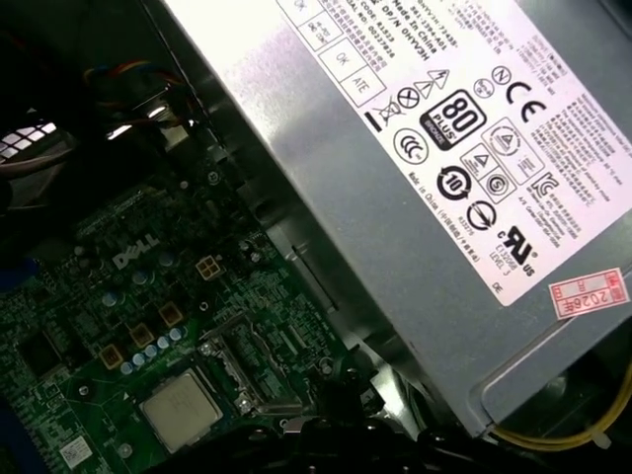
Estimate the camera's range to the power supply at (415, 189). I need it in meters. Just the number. 0.08
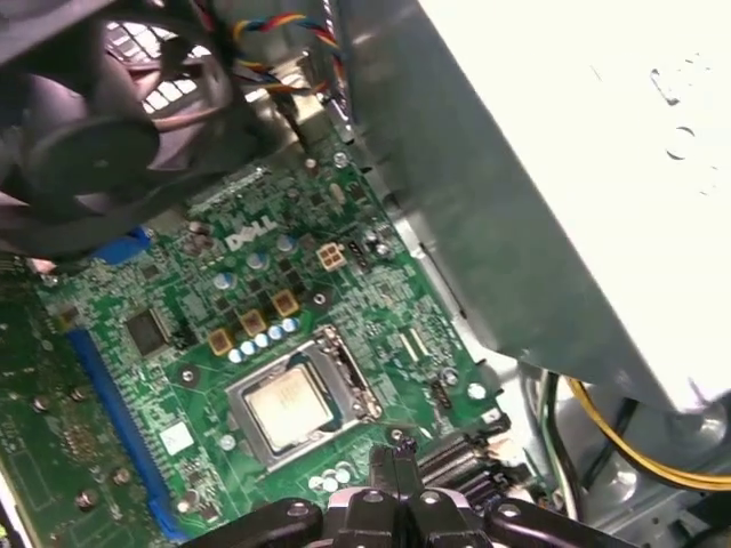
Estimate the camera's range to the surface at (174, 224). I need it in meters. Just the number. 0.22
